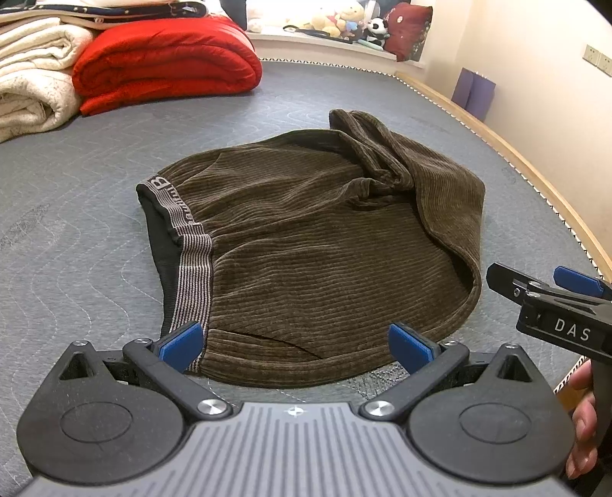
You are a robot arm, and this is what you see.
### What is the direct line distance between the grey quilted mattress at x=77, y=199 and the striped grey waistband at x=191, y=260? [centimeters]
Approximately 30.3 cm.

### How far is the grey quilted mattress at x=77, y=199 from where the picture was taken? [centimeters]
Approximately 37.9 cm.

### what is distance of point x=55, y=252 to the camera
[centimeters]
Approximately 30.1 cm.

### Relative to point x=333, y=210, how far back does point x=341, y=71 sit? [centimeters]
Approximately 80.0 cm.

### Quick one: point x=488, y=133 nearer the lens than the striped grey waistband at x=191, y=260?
No.

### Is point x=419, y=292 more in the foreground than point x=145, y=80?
Yes.

